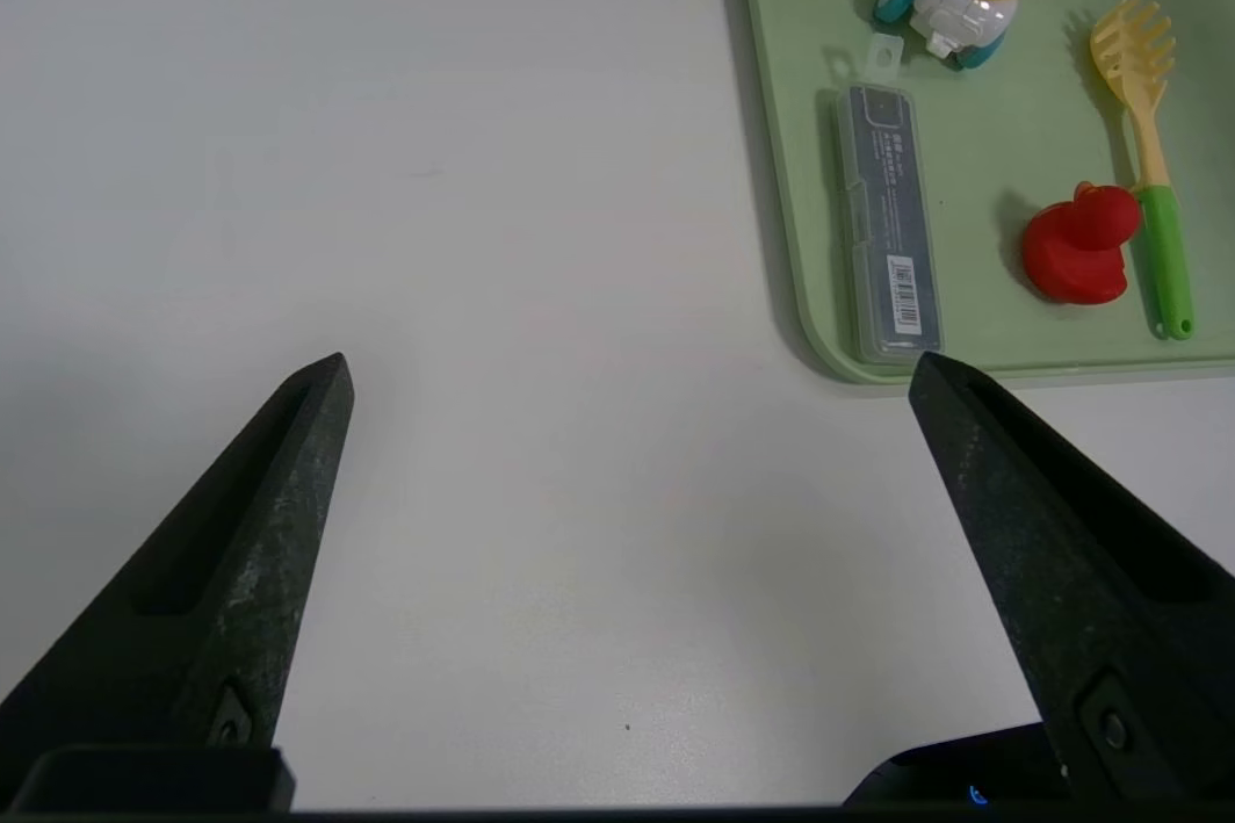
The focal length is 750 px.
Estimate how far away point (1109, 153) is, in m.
0.376
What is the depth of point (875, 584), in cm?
30.0
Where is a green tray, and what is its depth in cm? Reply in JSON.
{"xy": [1023, 118], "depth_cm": 36.6}
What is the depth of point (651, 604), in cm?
27.6
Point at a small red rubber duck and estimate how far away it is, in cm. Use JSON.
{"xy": [1074, 238], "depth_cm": 32.9}
